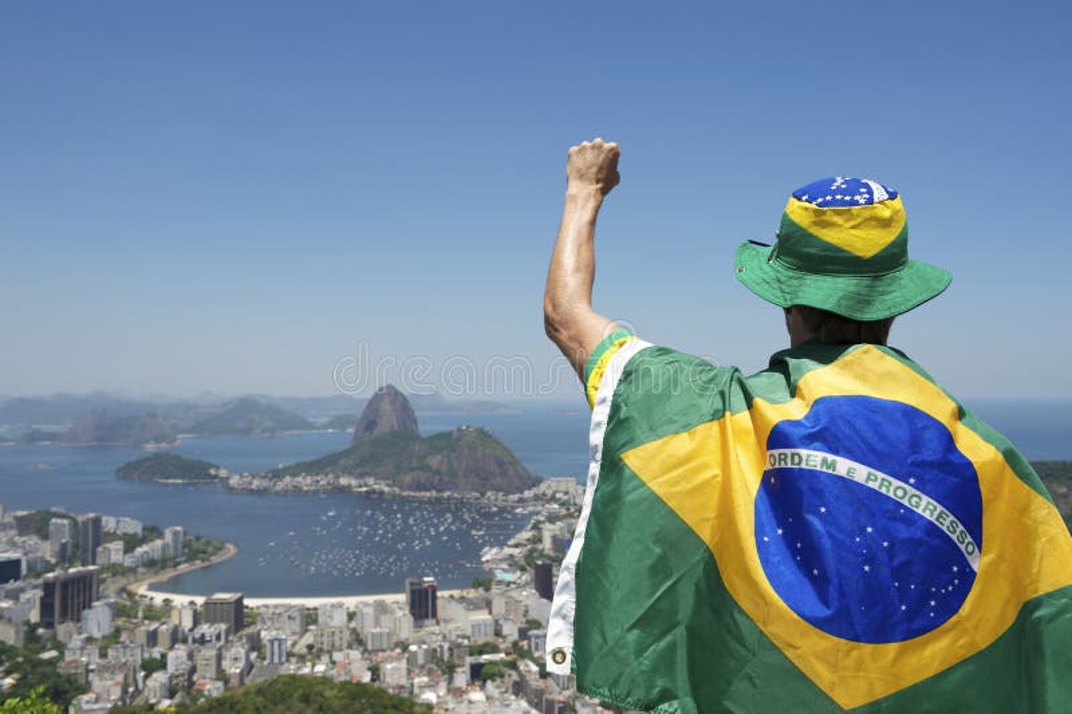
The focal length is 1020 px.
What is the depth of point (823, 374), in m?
1.48
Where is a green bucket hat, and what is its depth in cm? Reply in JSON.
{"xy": [840, 255], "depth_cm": 154.2}
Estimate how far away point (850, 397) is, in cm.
144.8
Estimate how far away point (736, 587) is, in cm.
144.0
